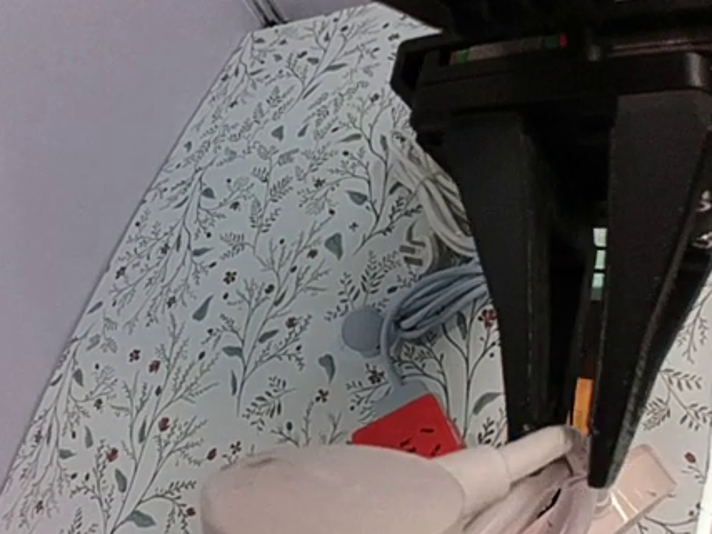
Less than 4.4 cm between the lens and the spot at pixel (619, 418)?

No.

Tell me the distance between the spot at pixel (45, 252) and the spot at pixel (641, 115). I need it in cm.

70 cm.

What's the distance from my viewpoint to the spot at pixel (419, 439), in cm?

33 cm.

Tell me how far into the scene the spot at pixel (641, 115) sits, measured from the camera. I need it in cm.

10 cm.

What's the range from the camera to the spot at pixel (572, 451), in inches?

4 in.

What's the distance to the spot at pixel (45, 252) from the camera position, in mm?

638 mm.

